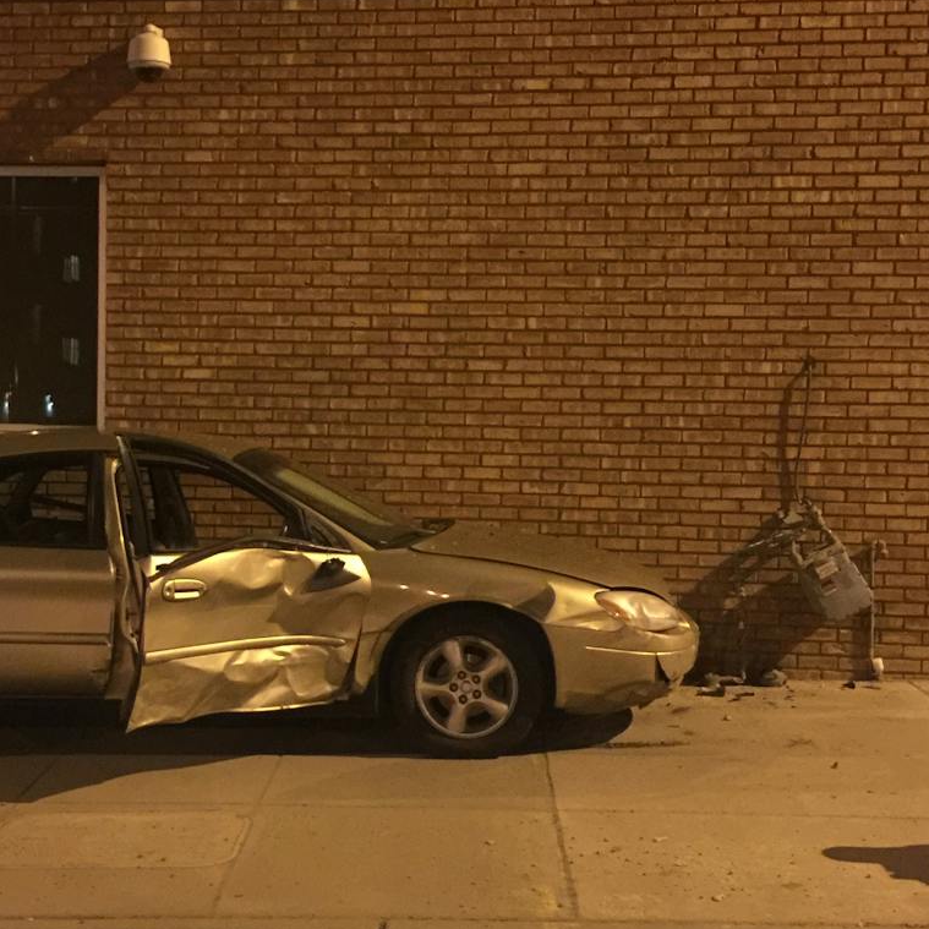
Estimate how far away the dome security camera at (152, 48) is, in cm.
878.9
